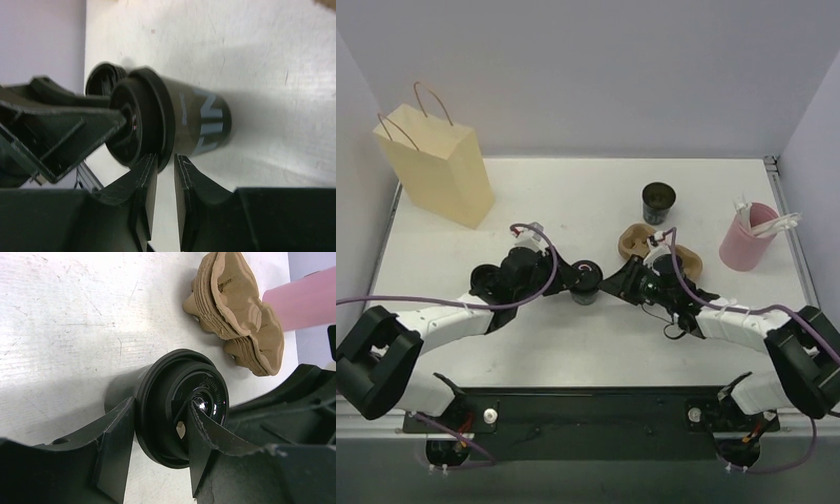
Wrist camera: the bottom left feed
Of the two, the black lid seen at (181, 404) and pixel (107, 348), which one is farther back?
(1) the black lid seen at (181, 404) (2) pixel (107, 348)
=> 2
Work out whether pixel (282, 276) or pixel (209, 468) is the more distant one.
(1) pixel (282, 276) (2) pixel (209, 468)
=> 1
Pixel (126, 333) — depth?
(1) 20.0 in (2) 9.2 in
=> 2
